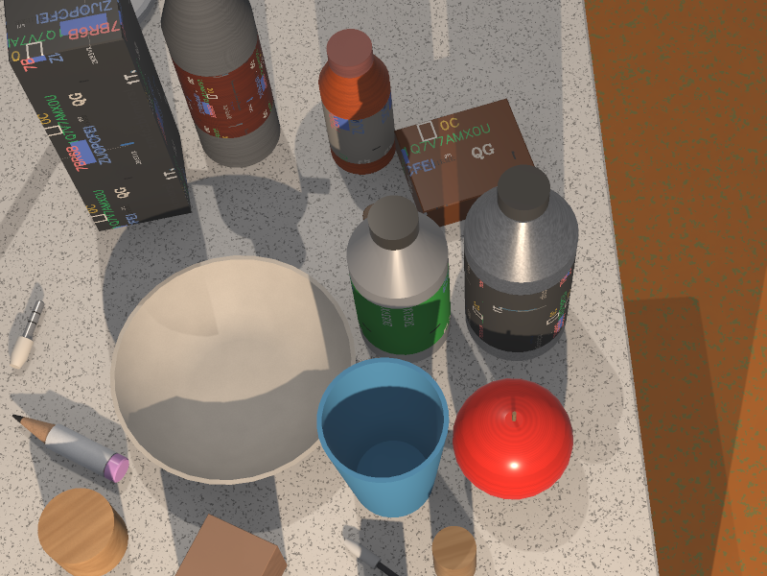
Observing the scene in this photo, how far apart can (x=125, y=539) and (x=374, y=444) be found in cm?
17.0

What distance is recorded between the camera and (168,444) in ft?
2.838

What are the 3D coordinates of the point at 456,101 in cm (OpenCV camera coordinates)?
(5.4, -13.8, 98.8)

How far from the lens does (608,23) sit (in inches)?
84.86

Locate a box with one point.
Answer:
(459, 158)

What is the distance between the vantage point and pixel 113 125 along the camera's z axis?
847 millimetres

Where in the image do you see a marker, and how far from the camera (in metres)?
(78,448), 0.868 metres

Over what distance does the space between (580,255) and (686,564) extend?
96.3 cm

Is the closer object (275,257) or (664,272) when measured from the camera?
(275,257)

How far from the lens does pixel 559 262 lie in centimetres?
78.7

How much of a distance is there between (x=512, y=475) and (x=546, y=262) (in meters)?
0.130

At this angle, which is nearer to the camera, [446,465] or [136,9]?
[446,465]

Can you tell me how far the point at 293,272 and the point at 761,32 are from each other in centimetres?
146.0

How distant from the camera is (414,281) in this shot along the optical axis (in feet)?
2.634

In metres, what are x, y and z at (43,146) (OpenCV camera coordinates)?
(-0.254, -0.106, 0.994)

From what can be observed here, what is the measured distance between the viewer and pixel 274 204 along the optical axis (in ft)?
3.146

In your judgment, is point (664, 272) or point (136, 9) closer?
point (136, 9)

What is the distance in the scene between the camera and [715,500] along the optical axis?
5.909ft

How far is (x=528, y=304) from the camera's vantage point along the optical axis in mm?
815
